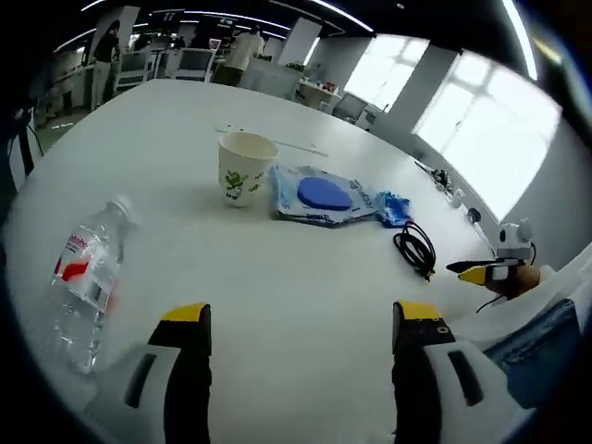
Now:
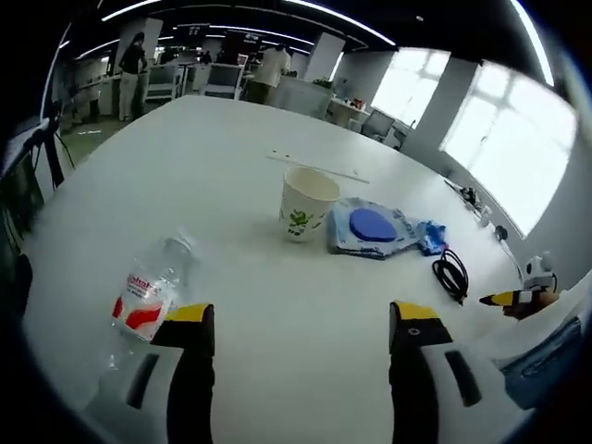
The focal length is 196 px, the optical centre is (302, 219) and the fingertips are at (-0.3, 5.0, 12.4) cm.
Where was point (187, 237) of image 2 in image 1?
[124, 201]
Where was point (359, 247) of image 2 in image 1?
[305, 213]
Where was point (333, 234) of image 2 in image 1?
[275, 199]
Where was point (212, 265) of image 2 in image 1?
[149, 229]
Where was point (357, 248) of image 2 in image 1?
[302, 214]
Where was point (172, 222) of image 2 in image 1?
[118, 192]
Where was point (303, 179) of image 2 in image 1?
[240, 142]
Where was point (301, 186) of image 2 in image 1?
[235, 147]
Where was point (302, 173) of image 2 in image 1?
[240, 136]
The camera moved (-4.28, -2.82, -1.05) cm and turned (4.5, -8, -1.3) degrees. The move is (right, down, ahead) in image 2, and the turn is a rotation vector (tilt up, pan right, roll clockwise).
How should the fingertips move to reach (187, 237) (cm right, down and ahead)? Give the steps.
In image 1: (124, 201)
Lens distortion: too large to triangulate
Depth by eye ~ 21.1 cm
Right of the camera ~ -14.2 cm
Down from the camera ~ 2.2 cm
From the fingertips = (right, down, depth) - fingertips = (-14.2, 2.2, 21.1) - (-0.3, 5.0, 12.4) = (-13.9, -2.8, 8.7) cm
Is that point where the fingertips would close? no
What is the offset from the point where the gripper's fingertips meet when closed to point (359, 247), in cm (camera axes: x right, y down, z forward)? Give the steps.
In image 1: (305, 213)
Lens distortion: too large to triangulate
Depth by eye ~ 28.5 cm
Right of the camera ~ 8.6 cm
Down from the camera ~ 4.2 cm
From the fingertips = (right, down, depth) - fingertips = (8.6, 4.2, 28.5) - (-0.3, 5.0, 12.4) = (8.9, -0.8, 16.1) cm
Is that point where the fingertips would close? no
